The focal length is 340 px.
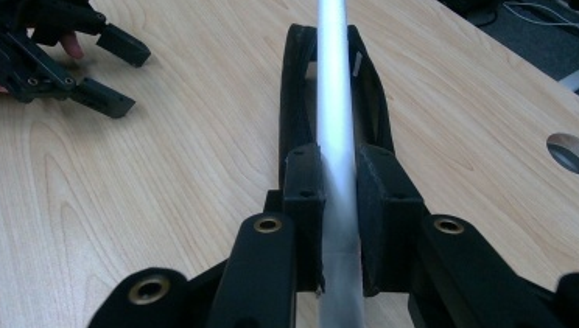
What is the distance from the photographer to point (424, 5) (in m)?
0.43

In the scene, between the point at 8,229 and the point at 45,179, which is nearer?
the point at 8,229

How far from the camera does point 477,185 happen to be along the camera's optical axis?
274 mm

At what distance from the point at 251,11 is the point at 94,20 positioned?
0.17 meters

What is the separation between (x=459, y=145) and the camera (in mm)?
297

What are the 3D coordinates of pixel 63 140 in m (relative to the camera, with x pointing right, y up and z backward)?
(-0.177, 0.018, -0.272)

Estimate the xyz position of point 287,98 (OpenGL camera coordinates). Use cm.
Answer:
(-0.1, 4.5, -23.0)

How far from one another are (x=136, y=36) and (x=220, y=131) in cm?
15.7

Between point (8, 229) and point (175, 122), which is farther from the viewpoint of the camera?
point (175, 122)

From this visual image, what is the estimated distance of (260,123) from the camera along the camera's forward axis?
0.30 metres

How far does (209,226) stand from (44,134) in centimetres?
15.7

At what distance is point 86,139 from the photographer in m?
0.27

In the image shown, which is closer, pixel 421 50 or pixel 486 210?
pixel 486 210

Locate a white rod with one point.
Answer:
(335, 104)

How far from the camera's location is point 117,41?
0.30 meters

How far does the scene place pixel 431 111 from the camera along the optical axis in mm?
319

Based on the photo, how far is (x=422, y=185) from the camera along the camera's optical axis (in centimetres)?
27.0

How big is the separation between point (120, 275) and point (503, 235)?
0.888ft
